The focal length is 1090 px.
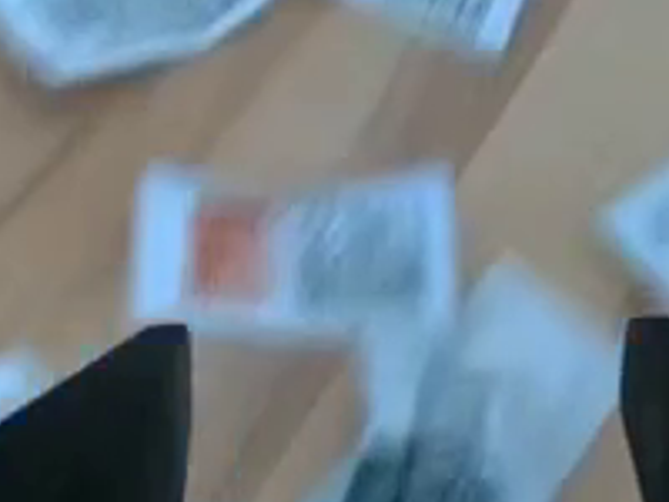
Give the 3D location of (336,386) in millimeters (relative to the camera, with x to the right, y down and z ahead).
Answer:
(0, 25, 209)

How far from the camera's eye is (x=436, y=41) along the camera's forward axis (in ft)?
0.814

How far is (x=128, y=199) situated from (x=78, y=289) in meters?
0.022

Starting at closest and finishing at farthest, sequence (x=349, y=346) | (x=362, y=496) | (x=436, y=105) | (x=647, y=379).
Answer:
(x=647, y=379) → (x=362, y=496) → (x=349, y=346) → (x=436, y=105)

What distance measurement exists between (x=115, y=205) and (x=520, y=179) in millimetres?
86

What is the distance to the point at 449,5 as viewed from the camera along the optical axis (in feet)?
0.831

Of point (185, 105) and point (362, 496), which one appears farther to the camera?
point (185, 105)

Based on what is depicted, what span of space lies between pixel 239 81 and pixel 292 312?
5.5 cm

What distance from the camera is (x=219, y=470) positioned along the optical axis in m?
0.198

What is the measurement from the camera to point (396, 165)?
0.232 metres

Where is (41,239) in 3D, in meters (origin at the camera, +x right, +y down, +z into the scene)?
(-0.057, -0.003, 0.212)

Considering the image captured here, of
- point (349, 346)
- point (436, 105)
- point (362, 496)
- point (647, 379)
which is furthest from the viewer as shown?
point (436, 105)

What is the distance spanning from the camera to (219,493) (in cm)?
19.6

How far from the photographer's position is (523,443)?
206mm

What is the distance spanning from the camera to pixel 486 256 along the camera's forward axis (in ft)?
0.742

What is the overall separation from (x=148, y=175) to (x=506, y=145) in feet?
0.256

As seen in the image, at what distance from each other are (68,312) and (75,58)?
0.053m

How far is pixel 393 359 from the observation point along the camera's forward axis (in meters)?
0.209

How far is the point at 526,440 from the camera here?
0.680ft

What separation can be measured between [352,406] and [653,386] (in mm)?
112

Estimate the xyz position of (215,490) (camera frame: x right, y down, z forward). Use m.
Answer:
(-0.021, 0.042, 0.196)

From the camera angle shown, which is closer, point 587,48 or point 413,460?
point 413,460
